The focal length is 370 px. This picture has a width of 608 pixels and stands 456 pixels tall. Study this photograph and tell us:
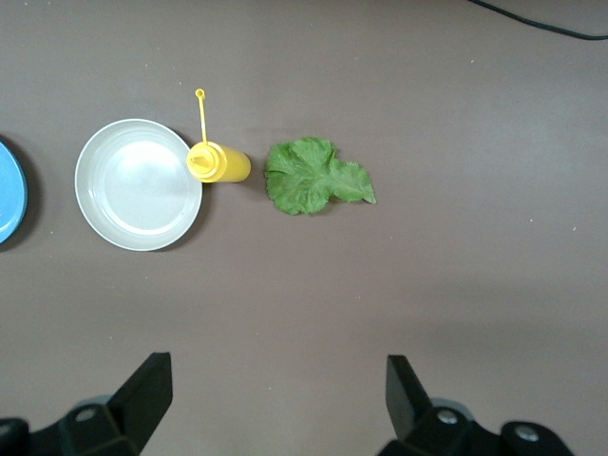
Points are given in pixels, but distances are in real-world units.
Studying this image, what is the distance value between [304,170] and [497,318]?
377 millimetres

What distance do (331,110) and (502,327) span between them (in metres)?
0.427

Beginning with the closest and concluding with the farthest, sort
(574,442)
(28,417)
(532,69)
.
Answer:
1. (532,69)
2. (574,442)
3. (28,417)

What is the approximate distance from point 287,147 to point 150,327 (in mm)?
369

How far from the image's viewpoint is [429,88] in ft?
1.760

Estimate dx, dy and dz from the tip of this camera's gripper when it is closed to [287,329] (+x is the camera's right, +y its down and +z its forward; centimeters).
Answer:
(-2.0, 10.0, 42.7)

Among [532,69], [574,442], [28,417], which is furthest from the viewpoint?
[28,417]

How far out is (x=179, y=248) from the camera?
1.924 feet

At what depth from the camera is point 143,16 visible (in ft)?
1.797

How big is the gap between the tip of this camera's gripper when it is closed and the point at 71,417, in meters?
0.083

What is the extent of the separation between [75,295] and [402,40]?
2.148ft

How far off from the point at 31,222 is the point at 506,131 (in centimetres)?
75.8

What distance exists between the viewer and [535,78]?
526 mm

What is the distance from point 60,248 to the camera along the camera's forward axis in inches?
23.55

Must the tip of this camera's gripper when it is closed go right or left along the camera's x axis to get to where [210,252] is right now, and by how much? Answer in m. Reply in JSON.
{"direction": "left", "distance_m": 0.142}

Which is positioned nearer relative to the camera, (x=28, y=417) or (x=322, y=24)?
(x=322, y=24)

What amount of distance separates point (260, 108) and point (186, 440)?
0.565m

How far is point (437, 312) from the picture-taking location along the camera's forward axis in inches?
22.58

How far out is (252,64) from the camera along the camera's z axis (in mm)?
547

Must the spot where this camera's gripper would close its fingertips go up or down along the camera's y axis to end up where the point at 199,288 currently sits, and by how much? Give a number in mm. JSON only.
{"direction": "down", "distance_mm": 35}

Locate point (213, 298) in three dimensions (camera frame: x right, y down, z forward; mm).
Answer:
(-150, 112, 592)

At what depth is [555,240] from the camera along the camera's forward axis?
551 mm

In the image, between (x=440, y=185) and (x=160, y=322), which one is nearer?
(x=440, y=185)

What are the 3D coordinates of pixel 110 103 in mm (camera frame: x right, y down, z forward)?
(-304, -196, 566)

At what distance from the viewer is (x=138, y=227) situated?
0.578 meters

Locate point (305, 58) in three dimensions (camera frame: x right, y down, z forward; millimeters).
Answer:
(-2, -253, 542)

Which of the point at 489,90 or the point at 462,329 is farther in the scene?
the point at 462,329
